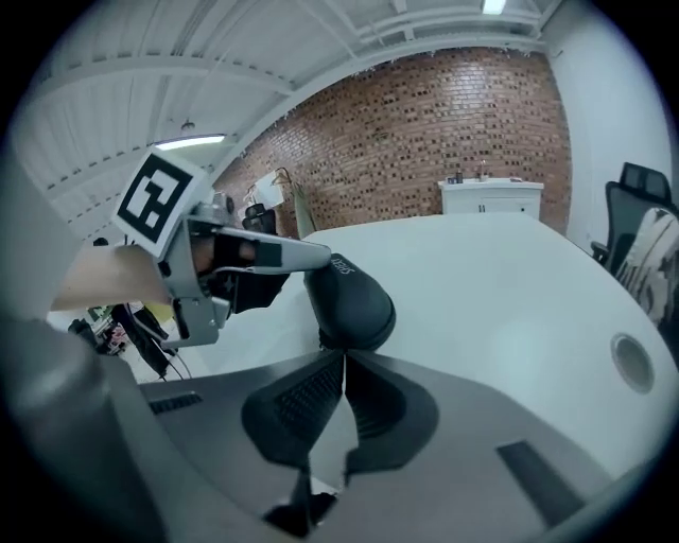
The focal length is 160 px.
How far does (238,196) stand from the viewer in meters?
3.14

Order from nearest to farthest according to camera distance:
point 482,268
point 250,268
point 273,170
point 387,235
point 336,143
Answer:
1. point 250,268
2. point 482,268
3. point 387,235
4. point 336,143
5. point 273,170

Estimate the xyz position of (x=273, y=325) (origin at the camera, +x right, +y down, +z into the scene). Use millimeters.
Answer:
(-104, 78, 222)

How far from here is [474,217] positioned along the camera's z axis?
1.187 feet

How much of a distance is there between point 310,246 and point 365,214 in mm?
2213

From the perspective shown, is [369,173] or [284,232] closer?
[369,173]

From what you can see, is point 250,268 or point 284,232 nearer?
point 250,268

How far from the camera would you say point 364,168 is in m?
1.84

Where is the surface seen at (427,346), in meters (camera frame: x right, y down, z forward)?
(0.076, 0.067, 0.129)

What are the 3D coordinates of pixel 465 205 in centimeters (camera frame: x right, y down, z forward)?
(111.8, -61.7, 120.3)

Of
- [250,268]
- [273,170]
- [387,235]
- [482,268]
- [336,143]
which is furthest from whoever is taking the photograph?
[273,170]

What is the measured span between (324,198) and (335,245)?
214.3 cm

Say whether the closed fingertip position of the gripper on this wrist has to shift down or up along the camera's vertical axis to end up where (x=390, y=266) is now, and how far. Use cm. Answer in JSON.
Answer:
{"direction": "up", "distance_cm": 6.3}

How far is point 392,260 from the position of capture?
0.30 m

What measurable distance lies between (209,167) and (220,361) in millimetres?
5222

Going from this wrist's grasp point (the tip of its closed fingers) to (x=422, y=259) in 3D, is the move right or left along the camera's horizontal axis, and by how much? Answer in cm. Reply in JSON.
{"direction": "right", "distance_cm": 14.7}

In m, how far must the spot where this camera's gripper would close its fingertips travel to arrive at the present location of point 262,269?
0.08

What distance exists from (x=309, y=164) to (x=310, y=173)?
0.422 ft

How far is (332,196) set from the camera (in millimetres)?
2243

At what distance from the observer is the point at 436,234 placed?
33.6 cm

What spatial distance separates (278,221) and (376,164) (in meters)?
2.02

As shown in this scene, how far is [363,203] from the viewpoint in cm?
210.0

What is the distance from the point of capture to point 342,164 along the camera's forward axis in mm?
1931

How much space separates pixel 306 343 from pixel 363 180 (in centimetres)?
220.0

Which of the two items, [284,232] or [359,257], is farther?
[284,232]

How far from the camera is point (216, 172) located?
304.6 cm

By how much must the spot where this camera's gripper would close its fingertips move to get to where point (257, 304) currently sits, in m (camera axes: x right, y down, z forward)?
(-0.085, -0.018, 0.052)
